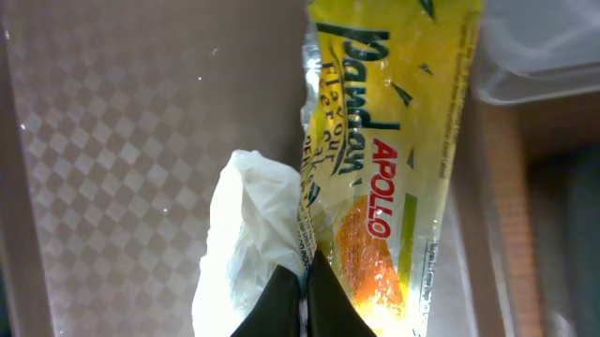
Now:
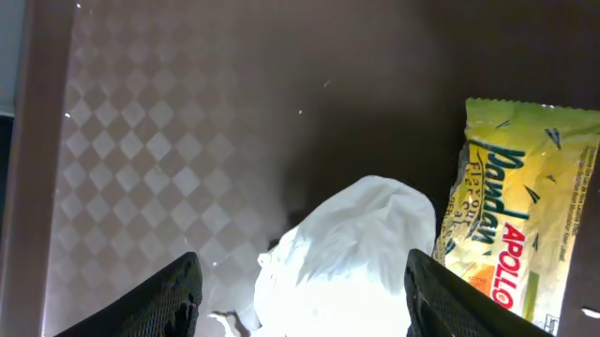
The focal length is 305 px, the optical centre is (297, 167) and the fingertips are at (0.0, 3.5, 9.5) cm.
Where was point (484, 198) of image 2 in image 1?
[347, 115]
